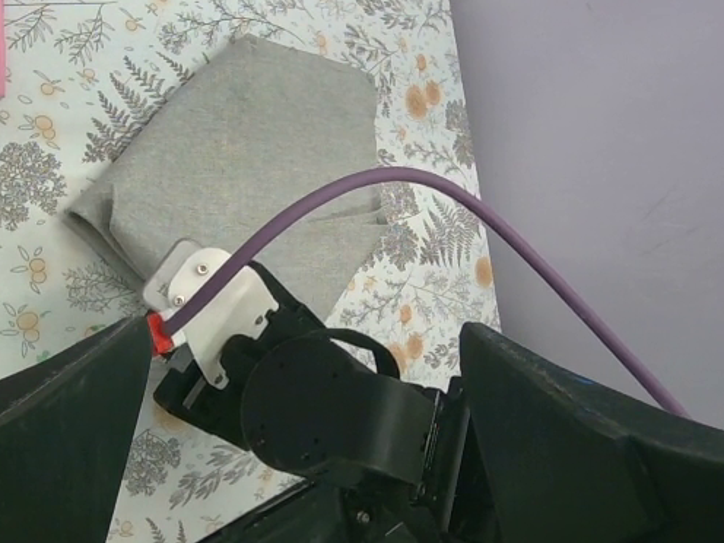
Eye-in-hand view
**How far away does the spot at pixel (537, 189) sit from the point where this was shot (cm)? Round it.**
77 cm

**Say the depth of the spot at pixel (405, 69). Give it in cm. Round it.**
67 cm

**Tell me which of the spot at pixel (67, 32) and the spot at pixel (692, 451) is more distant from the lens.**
The spot at pixel (67, 32)

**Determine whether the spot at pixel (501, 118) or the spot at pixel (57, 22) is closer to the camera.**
The spot at pixel (57, 22)

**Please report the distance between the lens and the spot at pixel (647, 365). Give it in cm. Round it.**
72 cm

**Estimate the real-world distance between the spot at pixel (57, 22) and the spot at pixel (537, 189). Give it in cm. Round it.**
59 cm

